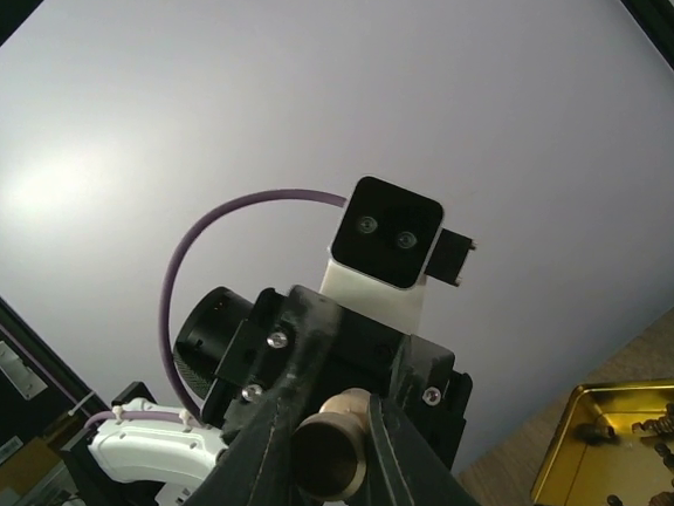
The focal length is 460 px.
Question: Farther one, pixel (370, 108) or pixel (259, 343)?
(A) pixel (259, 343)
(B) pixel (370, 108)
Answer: (B) pixel (370, 108)

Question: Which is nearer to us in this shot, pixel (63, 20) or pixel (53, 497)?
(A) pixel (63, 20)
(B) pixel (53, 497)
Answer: (A) pixel (63, 20)

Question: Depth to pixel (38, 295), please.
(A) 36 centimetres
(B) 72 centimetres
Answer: (B) 72 centimetres

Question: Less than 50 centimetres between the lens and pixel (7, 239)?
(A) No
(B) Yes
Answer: (A) No

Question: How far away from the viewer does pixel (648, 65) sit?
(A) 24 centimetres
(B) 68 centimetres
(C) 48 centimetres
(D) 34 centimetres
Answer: (B) 68 centimetres

